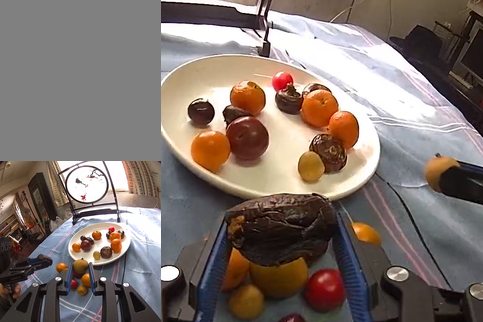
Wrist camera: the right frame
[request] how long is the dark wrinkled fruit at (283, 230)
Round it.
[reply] approx. 4 cm
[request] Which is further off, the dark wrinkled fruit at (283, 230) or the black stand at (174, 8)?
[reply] the black stand
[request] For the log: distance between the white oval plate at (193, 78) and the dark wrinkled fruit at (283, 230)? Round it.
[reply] approx. 29 cm
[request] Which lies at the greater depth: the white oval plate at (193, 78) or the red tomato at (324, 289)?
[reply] the white oval plate
